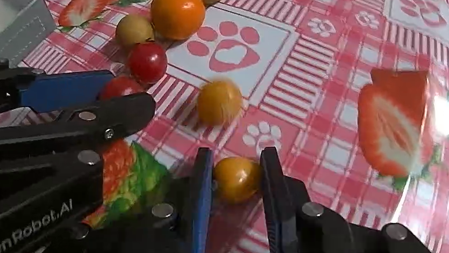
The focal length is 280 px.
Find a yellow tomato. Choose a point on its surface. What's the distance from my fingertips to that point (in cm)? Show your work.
Where the fingertips would meet: pixel (237, 163), depth ~ 12.9 cm
Yellow tomato: pixel (237, 179), depth ~ 11.2 cm
Forward = object depth - fingertip depth = 11.2 - 12.9 = -1.7 cm
Right of the fingertips ~ 0.0 cm
Down from the fingertips ~ 0.2 cm
Distance = sqrt(forward**2 + right**2 + down**2) = sqrt((-1.7)**2 + 0.0**2 + 0.2**2) = 1.7 cm
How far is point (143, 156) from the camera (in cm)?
13.4
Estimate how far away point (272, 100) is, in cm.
15.2
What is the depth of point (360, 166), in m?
0.126
